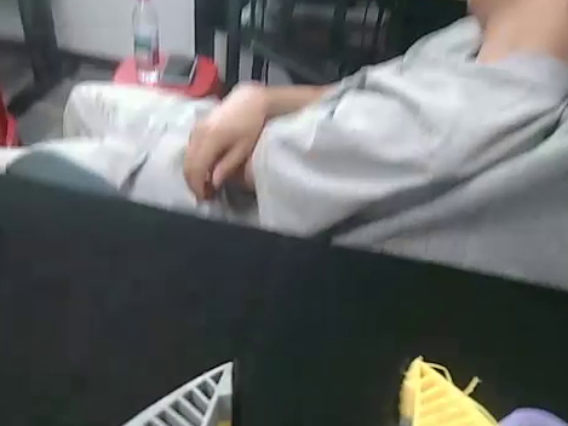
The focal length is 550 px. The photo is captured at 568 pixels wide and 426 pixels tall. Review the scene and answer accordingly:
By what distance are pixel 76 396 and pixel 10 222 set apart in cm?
17.7

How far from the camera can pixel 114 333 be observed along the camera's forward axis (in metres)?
0.383

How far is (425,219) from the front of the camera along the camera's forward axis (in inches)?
20.19

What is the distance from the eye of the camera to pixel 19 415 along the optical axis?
0.332m

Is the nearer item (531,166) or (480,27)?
(531,166)

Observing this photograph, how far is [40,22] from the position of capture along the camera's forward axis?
2215 millimetres

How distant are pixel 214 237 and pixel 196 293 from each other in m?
0.062

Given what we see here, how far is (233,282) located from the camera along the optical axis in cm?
43.0

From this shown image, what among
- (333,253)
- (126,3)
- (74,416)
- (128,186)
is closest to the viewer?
(74,416)

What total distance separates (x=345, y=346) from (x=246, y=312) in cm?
7.7

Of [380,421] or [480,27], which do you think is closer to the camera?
[380,421]

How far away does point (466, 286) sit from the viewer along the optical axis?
460 mm

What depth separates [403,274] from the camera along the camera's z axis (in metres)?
0.460

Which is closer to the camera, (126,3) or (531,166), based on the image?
(531,166)

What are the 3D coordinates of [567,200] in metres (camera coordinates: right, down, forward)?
(0.248, -0.011, 0.492)

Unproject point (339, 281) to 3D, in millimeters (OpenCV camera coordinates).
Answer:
(45, 56, 445)

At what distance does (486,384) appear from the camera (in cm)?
39.1

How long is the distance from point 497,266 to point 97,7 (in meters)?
2.138

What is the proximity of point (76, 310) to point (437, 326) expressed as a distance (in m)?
0.270

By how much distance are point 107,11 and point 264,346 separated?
2.157 m

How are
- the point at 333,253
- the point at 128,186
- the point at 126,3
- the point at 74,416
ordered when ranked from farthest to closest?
the point at 126,3 > the point at 128,186 > the point at 333,253 > the point at 74,416

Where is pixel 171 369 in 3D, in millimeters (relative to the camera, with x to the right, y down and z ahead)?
(-76, 106, 367)

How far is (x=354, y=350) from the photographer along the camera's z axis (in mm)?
398
